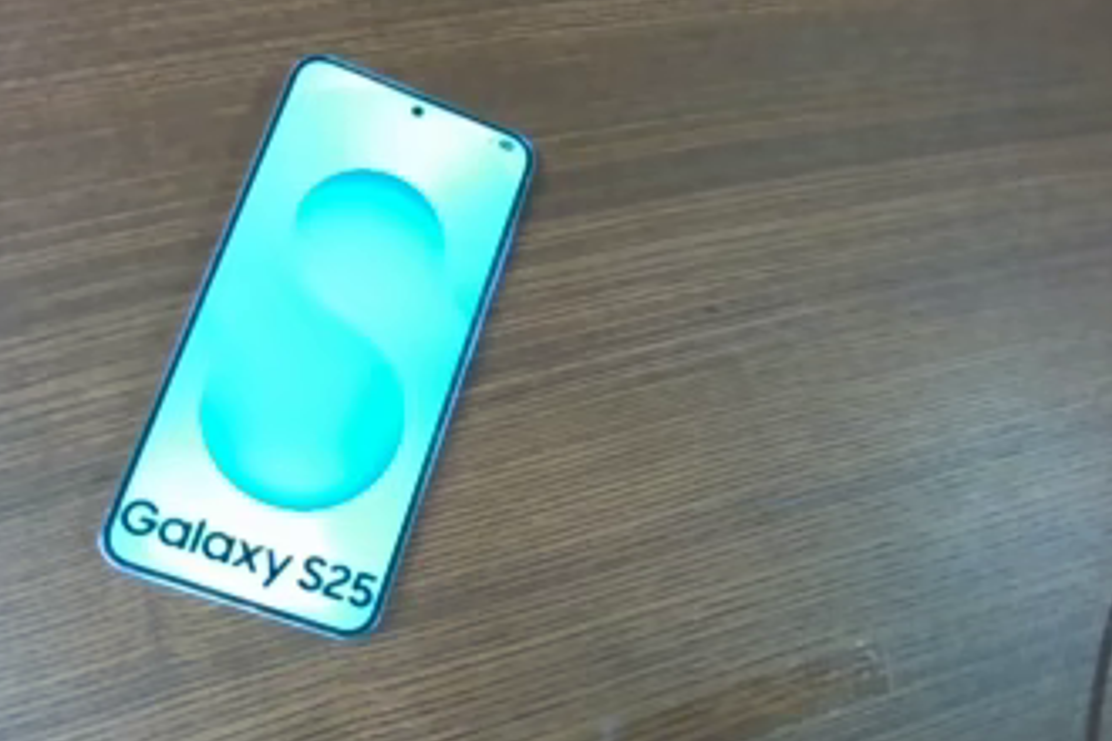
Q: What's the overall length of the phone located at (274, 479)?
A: 14.5 centimetres
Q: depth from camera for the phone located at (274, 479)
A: 27.3 centimetres
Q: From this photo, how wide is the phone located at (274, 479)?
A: 6.9 centimetres
